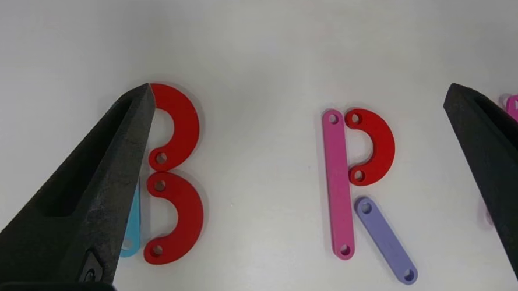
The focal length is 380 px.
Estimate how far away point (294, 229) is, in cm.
32.3
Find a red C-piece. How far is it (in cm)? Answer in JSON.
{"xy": [361, 120], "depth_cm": 34.4}
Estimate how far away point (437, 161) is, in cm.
35.5
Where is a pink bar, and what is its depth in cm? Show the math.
Pixel: (333, 124)
Endpoints: (332, 109), (344, 259)
Apparent span = sqrt((344 - 332)^2 + (259 - 109)^2) = 150 px
True span: about 13.1 cm
Distance = focal length * true span / apparent span = 380 * 13.1 / 150 = 33.2 cm
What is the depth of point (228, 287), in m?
0.308
